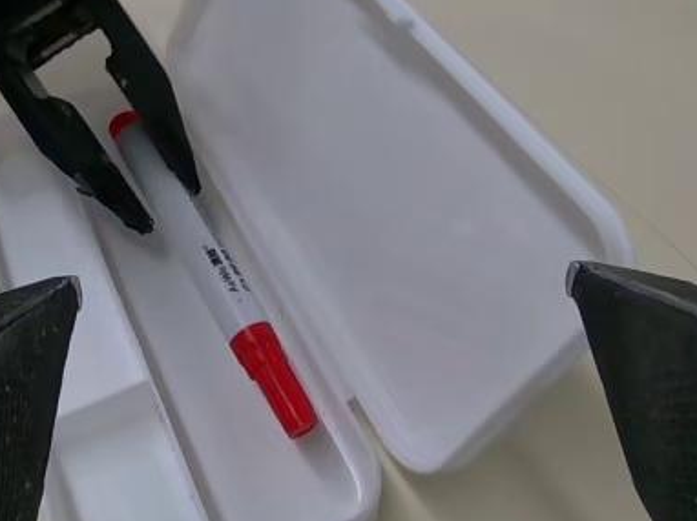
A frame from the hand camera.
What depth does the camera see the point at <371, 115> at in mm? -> 216mm
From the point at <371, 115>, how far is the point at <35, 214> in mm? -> 127mm
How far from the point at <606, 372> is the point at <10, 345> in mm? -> 74mm
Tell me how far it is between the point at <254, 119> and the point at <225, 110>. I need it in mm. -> 18mm
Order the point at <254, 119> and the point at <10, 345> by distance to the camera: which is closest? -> The point at <10, 345>
